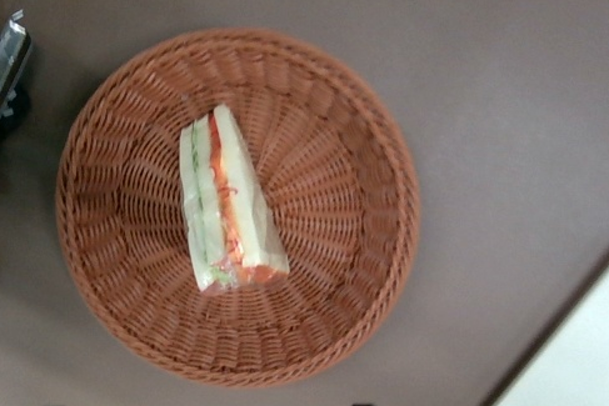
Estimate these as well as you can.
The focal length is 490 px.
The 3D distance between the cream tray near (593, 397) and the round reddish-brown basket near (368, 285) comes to 10.3 in.
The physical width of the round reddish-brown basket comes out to 11.5 in.
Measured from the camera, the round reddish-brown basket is 16.1 in away.
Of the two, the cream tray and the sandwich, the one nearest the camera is the sandwich.
